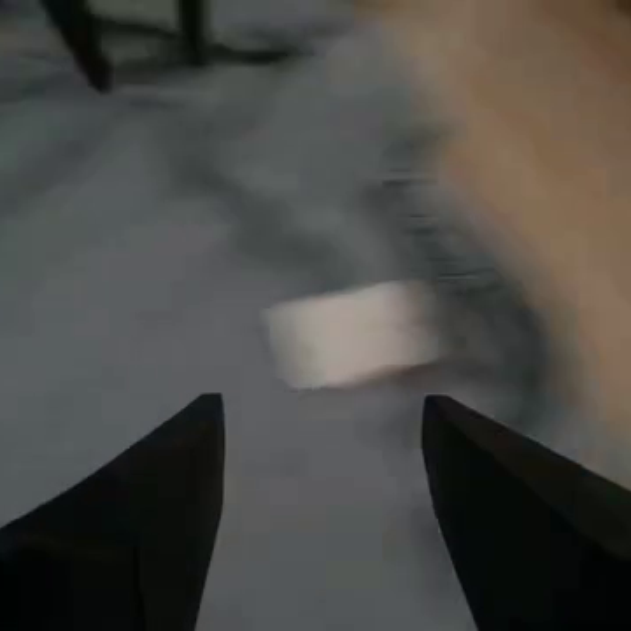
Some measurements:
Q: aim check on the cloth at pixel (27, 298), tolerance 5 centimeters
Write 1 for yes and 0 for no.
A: 0
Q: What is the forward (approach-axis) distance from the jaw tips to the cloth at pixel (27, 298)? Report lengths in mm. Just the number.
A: 124
